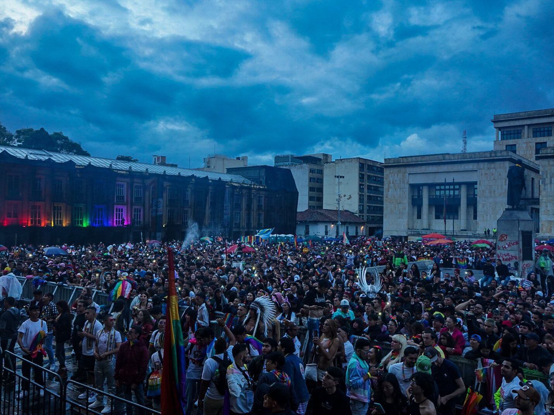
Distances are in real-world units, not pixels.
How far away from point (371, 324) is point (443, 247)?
38.4 m

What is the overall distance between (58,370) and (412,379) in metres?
7.73

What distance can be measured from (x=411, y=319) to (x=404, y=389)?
2.98m

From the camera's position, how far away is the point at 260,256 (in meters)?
26.8

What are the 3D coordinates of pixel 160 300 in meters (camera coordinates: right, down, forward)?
(-2.90, 2.32, 11.14)

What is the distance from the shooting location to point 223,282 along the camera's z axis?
15.1 meters

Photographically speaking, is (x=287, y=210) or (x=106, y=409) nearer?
(x=106, y=409)

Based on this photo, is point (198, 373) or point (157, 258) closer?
point (198, 373)

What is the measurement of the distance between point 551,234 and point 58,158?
197ft

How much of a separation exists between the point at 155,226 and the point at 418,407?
182 ft

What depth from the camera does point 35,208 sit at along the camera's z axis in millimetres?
46582

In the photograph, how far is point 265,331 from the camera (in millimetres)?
7823

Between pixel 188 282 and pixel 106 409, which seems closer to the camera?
pixel 106 409

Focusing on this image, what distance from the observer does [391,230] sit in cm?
7512

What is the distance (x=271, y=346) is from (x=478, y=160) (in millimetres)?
67866

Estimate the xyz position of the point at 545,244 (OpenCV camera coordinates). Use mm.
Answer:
(21519, 2943, 36199)

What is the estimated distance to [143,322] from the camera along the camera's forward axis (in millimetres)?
9030

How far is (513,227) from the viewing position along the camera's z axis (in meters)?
22.9

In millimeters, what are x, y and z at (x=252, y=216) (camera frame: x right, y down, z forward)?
(-3739, 1420, 69593)

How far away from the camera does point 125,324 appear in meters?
11.5

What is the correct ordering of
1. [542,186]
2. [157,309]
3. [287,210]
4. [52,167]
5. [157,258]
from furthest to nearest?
[287,210]
[542,186]
[52,167]
[157,258]
[157,309]

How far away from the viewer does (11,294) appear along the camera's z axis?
13.2m

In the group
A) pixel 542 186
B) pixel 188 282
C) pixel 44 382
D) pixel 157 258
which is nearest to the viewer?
pixel 44 382
